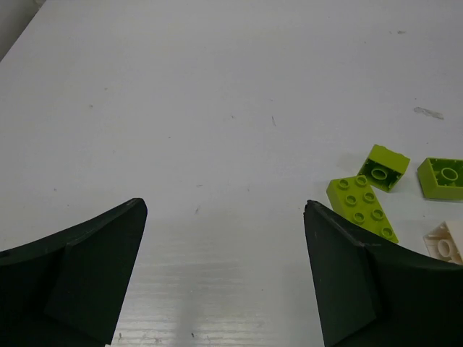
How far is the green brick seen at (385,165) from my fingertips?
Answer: About 16.6 cm
